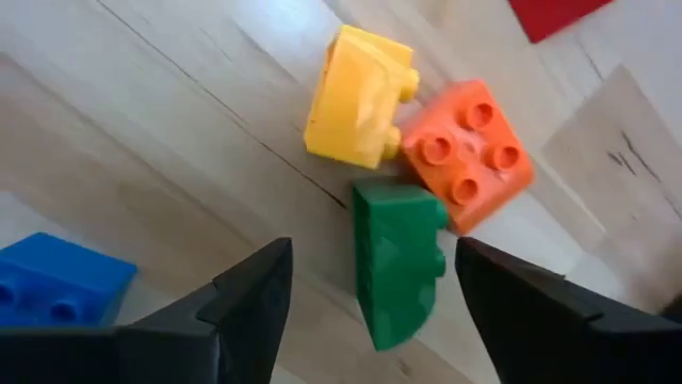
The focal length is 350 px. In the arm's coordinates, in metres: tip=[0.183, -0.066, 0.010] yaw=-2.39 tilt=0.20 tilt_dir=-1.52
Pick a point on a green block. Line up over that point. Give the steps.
Green block: at (396, 261)
Going straight down, the gripper lands at: (381, 252)
Gap right in the image ~ 0.002 m
Gap up in the image ~ 0.001 m
Image right, in the arm's axes = (cos(yaw), sin(yaw)) = (cos(-2.39), sin(-2.39)) = (-0.731, -0.683)
Image up, in the arm's axes = (-sin(yaw), cos(yaw)) = (0.683, -0.731)
Move = gap right * image right + gap up * image up = 0.002 * (-0.731, -0.683) + 0.001 * (0.683, -0.731) = (-0.001, -0.002) m
New position = tip + move = (0.183, -0.066) + (-0.001, -0.002) = (0.182, -0.068) m
Length of the move = sqrt((-0.001)**2 + (-0.002)**2) = 0.002 m
Lined up already (within 0.02 m)? 0.002 < 0.02, so yes
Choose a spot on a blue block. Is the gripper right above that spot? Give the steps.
Blue block: at (59, 282)
Going straight down, the gripper lands at: (381, 252)
Gap right in the image ~ -0.093 m
Gap up in the image ~ -0.004 m
Image right, in the arm's axes = (cos(yaw), sin(yaw)) = (cos(-2.39), sin(-2.39)) = (-0.731, -0.683)
Image up, in the arm's axes = (-sin(yaw), cos(yaw)) = (0.683, -0.731)
Move = gap right * image right + gap up * image up = -0.093 * (-0.731, -0.683) + (-0.004) * (0.683, -0.731) = (0.065, 0.066) m
New position = tip + move = (0.183, -0.066) + (0.065, 0.066) = (0.248, 0.000) m
Length of the move = sqrt(0.065**2 + 0.066**2) = 0.093 m
Lined up (within 0.02 m)? 0.093 >= 0.02, so no
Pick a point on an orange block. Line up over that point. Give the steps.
Orange block: at (468, 150)
Going straight down, the gripper lands at: (381, 252)
Gap right in the image ~ 0.027 m
Gap up in the image ~ 0.031 m
Image right, in the arm's axes = (cos(yaw), sin(yaw)) = (cos(-2.39), sin(-2.39)) = (-0.731, -0.683)
Image up, in the arm's axes = (-sin(yaw), cos(yaw)) = (0.683, -0.731)
Move = gap right * image right + gap up * image up = 0.027 * (-0.731, -0.683) + 0.031 * (0.683, -0.731) = (0.001, -0.041) m
New position = tip + move = (0.183, -0.066) + (0.001, -0.041) = (0.184, -0.107) m
Length of the move = sqrt(0.001**2 + (-0.041)**2) = 0.041 m
Lined up already (within 0.02 m)? 0.041 >= 0.02, so no
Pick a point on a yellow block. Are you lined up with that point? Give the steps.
Yellow block: at (357, 97)
Going straight down, the gripper lands at: (381, 252)
Gap right in the image ~ -0.010 m
Gap up in the image ~ 0.046 m
Image right, in the arm's axes = (cos(yaw), sin(yaw)) = (cos(-2.39), sin(-2.39)) = (-0.731, -0.683)
Image up, in the arm's axes = (-sin(yaw), cos(yaw)) = (0.683, -0.731)
Move = gap right * image right + gap up * image up = -0.010 * (-0.731, -0.683) + 0.046 * (0.683, -0.731) = (0.039, -0.027) m
New position = tip + move = (0.183, -0.066) + (0.039, -0.027) = (0.222, -0.093) m
Length of the move = sqrt(0.039**2 + (-0.027)**2) = 0.047 m
Lined up (within 0.02 m)? 0.047 >= 0.02, so no
